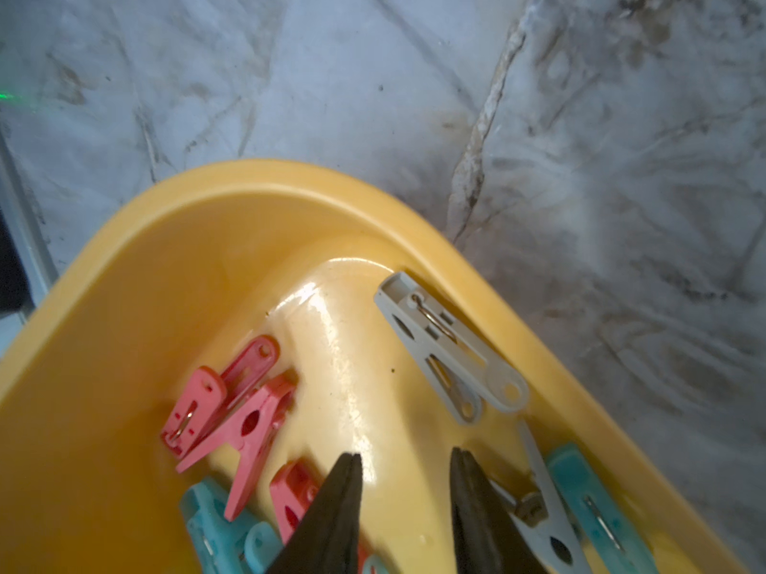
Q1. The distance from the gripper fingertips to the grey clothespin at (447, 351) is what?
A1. 0.034 m

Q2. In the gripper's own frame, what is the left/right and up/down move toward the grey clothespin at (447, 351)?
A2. Right by 0.012 m / up by 0.024 m

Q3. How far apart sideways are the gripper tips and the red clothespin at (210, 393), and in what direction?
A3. Left by 0.069 m

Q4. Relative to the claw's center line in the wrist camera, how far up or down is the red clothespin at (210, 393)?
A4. Up by 0.006 m

